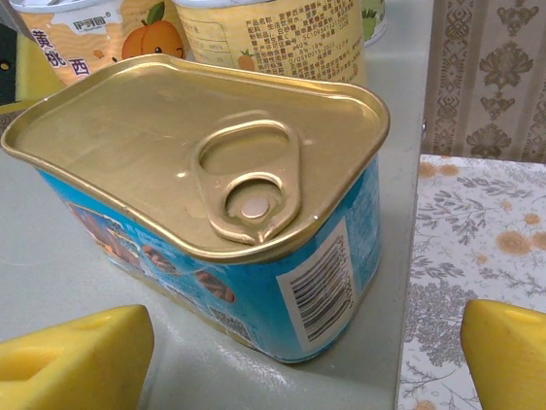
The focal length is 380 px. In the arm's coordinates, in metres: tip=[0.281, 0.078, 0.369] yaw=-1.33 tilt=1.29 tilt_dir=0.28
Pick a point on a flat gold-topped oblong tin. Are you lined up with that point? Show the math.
Flat gold-topped oblong tin: pixel (197, 167)
Spot straight below the gripper: (307, 321)
Offset right in the picture ≈ -0.016 m
Offset up in the picture ≈ 0.012 m
Picture right, in the arm's axes = (cos(yaw), sin(yaw)) = (cos(-1.33), sin(-1.33)) = (0.238, -0.971)
Picture up, in the arm's axes = (-sin(yaw), cos(yaw)) = (0.971, 0.238)
Move = offset right * picture right + offset up * picture up = -0.016 * (0.238, -0.971) + 0.012 * (0.971, 0.238) = (0.008, 0.018) m
Target = tip + move = (0.281, 0.078) + (0.008, 0.018) = (0.289, 0.096) m
Distance to move = sqrt(0.008^2 + 0.018^2) = 0.01970 m
Lined up (within 0.02 m)? 0.01970 < 0.02, so yes
